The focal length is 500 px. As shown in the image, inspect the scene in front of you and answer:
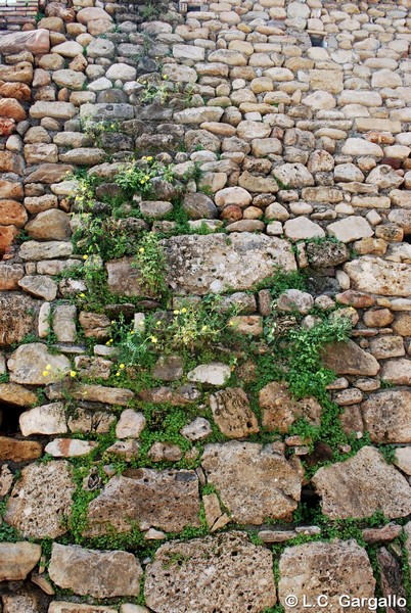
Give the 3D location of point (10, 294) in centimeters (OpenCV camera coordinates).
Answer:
(-124, -7, 316)

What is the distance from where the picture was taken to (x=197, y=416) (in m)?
2.95

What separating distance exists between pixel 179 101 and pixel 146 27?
86 centimetres

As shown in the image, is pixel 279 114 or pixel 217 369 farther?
pixel 279 114

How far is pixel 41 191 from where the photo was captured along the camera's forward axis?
350cm

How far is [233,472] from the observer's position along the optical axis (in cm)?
282

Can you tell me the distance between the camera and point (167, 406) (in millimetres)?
2945

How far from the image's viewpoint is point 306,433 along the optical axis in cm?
293

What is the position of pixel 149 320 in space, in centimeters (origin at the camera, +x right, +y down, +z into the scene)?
(-35, 9, 312)

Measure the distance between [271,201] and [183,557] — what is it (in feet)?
7.75

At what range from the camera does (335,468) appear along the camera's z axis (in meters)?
2.93

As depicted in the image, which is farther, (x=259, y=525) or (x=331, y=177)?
(x=331, y=177)

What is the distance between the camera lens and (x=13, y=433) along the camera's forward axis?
2.98 meters

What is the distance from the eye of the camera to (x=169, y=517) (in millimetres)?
2707

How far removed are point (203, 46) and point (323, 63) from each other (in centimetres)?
103

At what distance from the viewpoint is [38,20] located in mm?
4082

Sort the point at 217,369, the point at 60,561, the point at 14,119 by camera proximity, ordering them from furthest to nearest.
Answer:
the point at 14,119
the point at 217,369
the point at 60,561

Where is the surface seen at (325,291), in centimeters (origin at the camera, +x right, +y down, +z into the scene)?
(83, -10, 341)

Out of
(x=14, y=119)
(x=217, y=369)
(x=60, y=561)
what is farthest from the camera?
(x=14, y=119)

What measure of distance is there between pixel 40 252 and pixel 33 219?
30 cm

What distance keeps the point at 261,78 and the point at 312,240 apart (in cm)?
156

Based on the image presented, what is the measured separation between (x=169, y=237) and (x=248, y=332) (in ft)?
2.78
